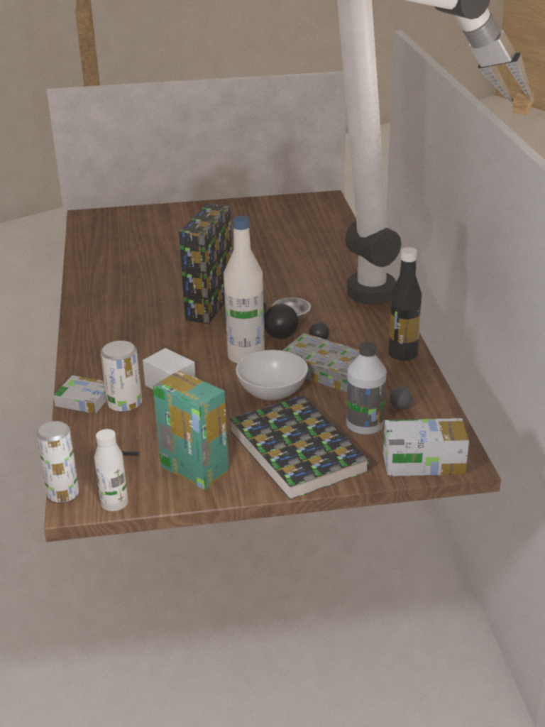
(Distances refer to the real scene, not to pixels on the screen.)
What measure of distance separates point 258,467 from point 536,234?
0.652 metres

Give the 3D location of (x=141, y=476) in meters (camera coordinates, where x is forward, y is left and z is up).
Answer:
(1.702, 0.225, -0.193)

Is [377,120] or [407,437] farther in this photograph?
[377,120]

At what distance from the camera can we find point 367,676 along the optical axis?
7.059ft

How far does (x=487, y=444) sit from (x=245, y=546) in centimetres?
70.1

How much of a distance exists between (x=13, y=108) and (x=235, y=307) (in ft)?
8.431

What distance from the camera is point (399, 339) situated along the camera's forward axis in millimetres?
1984

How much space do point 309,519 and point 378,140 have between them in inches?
41.02

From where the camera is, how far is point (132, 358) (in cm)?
181.9

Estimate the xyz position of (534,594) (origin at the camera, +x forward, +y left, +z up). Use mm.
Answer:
(1968, -520, -459)

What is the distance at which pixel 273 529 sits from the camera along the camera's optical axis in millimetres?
2564

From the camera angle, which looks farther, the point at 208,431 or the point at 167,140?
the point at 167,140

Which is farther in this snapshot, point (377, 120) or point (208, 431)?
point (377, 120)

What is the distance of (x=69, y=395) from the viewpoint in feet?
6.148

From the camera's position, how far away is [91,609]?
2337 millimetres

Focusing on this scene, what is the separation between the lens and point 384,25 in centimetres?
505.6

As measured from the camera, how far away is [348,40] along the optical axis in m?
1.903
